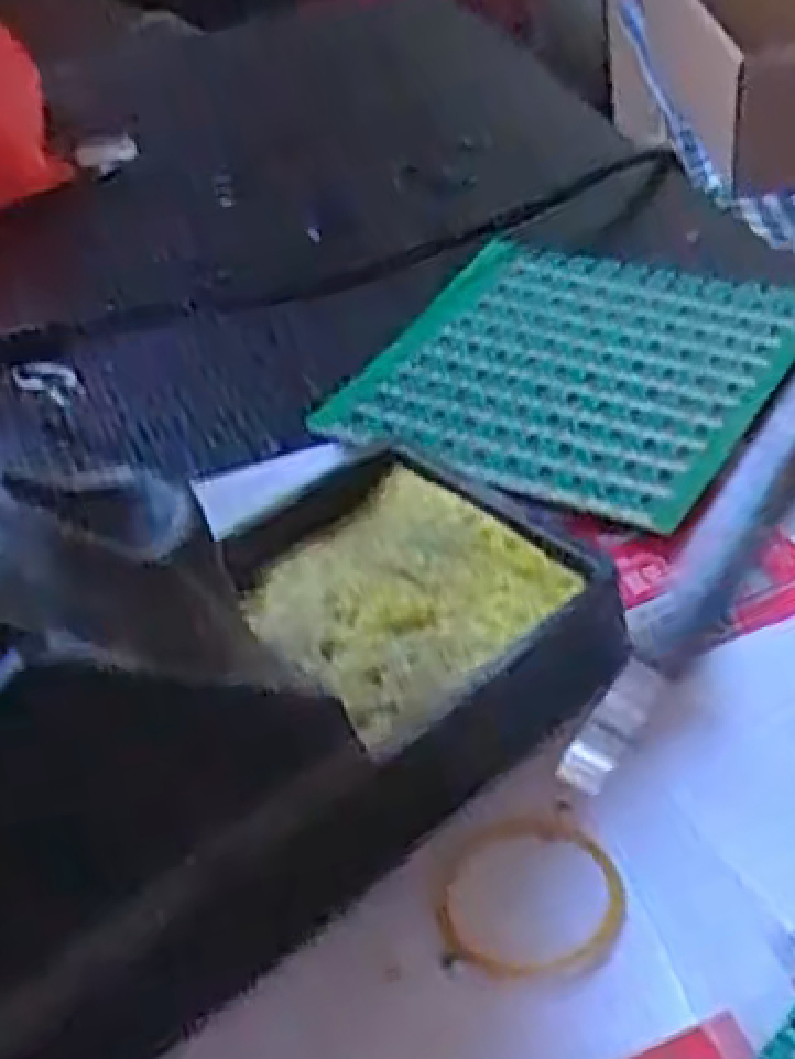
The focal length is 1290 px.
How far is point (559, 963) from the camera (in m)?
0.219
